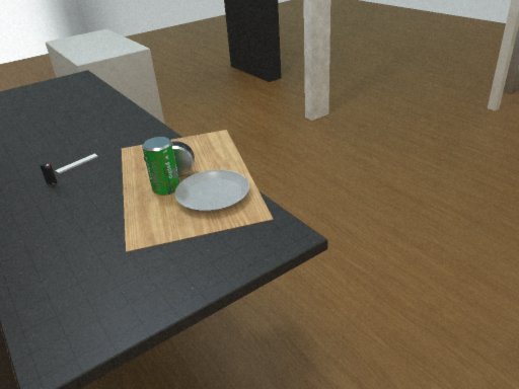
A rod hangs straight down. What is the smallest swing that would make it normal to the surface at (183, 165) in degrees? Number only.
90
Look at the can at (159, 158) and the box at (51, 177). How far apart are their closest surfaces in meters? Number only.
0.260
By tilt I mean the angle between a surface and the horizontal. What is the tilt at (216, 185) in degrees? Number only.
0
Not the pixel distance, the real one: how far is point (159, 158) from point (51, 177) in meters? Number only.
0.324
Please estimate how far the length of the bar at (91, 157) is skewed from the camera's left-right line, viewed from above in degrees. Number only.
46
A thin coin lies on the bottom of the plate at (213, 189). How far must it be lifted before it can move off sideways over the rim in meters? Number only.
0.015
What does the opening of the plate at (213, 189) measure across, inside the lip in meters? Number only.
0.164
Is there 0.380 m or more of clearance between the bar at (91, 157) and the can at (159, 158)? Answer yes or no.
no
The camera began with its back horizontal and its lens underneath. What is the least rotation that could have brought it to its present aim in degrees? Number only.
57
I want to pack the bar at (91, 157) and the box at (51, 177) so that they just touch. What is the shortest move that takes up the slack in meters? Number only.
0.042
